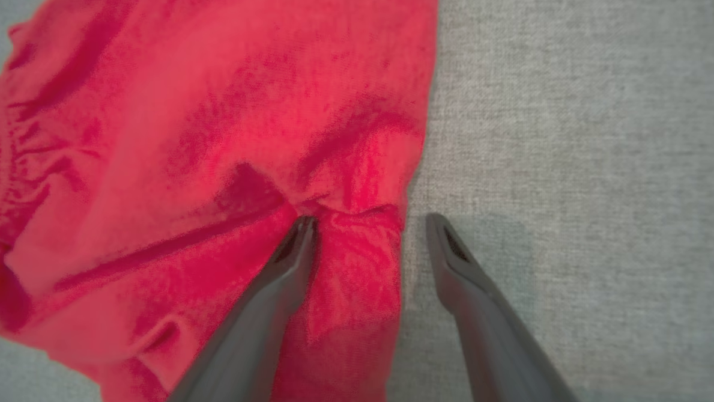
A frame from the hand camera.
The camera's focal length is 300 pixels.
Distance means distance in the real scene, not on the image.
The straight-line distance between the spot at (324, 377) and the spot at (242, 124) is 10 centimetres.
Relative to the camera, the spot at (594, 270) sits at a depth of 9 centimetres.
Looking through the camera, the spot at (324, 377) is about 10 centimetres away.
The spot at (321, 381) and the spot at (508, 21) sit about 14 centimetres from each other.
